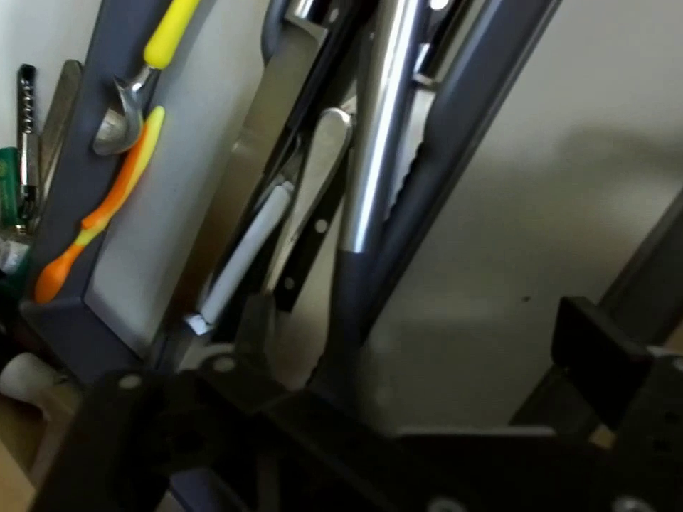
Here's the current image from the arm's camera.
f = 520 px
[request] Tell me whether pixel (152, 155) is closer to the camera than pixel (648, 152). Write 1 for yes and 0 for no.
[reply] 0
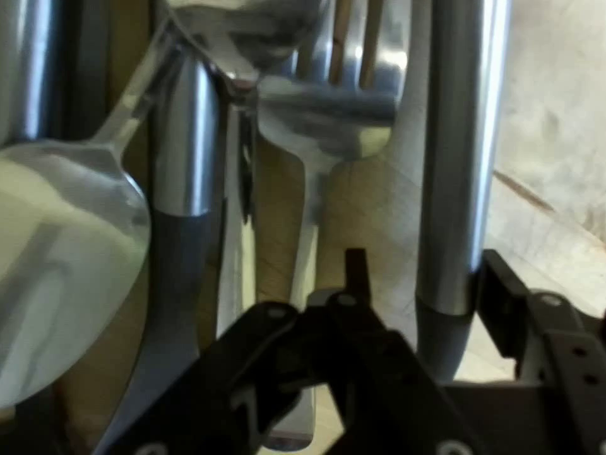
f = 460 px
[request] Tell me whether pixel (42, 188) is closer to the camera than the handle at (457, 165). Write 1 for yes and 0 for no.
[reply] 1
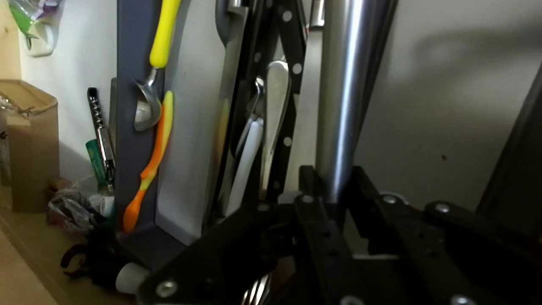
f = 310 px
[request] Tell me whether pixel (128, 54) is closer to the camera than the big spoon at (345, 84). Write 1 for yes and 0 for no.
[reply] 0
